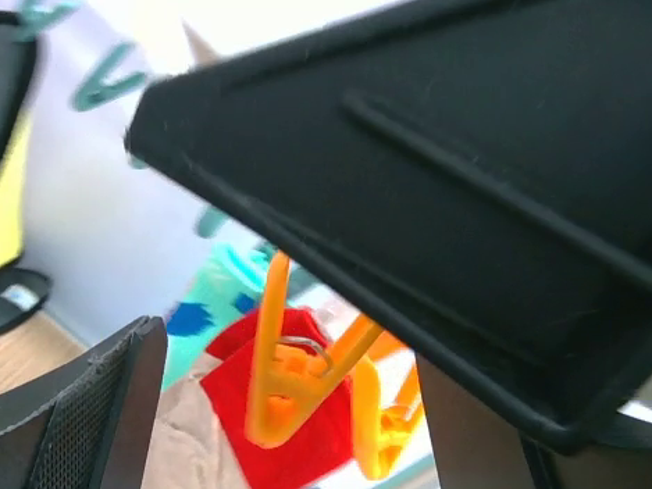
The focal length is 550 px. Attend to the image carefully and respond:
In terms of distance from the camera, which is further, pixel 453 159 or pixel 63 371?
pixel 63 371

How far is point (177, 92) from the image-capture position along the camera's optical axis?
0.270 feet

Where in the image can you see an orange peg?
[274, 363]

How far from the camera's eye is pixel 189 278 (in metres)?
0.589

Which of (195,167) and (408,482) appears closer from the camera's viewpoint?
(195,167)

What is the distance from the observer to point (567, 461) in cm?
6.9

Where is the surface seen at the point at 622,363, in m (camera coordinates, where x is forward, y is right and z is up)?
(0.071, 0.038, -0.015)

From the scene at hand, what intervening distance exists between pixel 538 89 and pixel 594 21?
0.033 ft

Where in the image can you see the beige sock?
(182, 488)

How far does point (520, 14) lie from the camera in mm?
73

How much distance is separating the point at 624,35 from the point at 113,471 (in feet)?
0.370

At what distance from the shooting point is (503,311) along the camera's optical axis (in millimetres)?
81

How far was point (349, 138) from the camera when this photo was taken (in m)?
0.079

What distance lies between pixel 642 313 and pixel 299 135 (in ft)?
0.171

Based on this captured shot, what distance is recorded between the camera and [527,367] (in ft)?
0.265

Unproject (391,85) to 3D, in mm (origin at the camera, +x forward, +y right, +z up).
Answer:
(77, 9, 22)

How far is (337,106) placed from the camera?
0.257ft

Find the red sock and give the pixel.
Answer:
(321, 449)

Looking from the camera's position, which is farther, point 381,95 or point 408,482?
point 408,482

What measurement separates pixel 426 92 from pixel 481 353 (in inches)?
1.50
